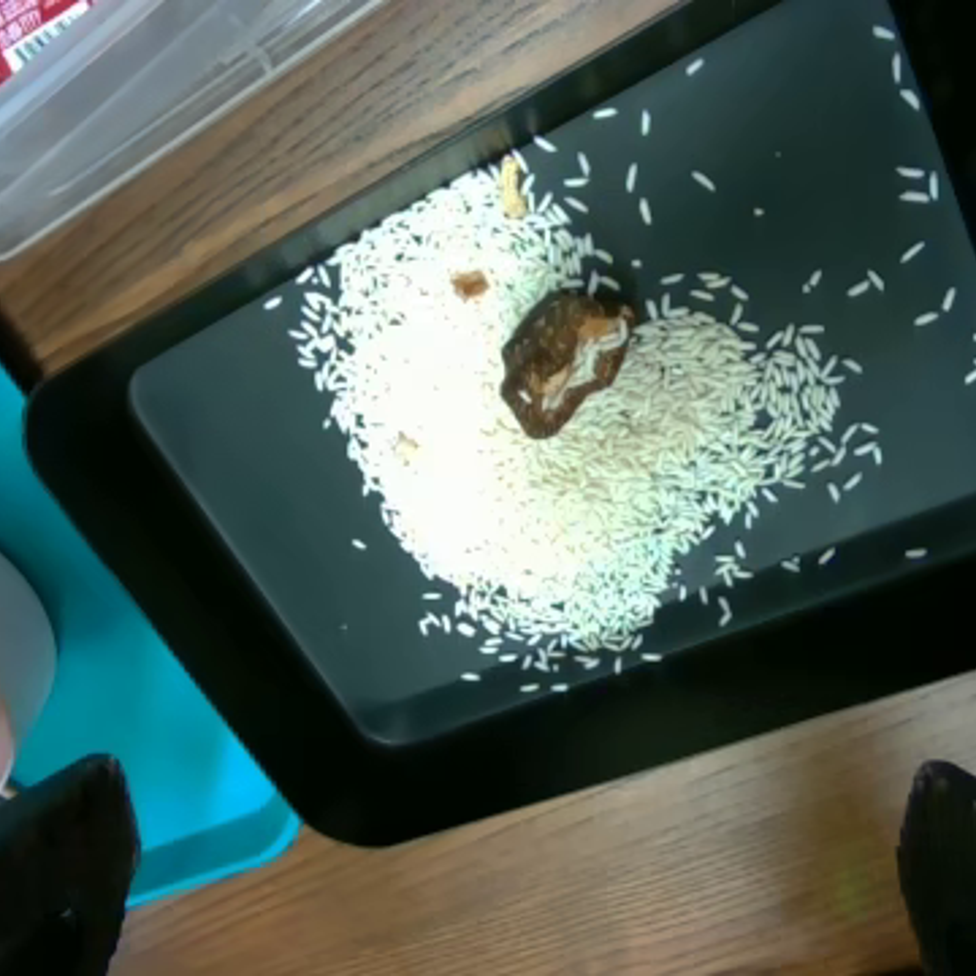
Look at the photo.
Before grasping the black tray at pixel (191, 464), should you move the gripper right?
No

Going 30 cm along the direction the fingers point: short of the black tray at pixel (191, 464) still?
No

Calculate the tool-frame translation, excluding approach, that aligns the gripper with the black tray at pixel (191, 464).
Left 10.8 cm, then down 4.4 cm

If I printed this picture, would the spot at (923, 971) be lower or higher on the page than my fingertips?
Lower

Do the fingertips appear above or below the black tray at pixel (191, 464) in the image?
Below

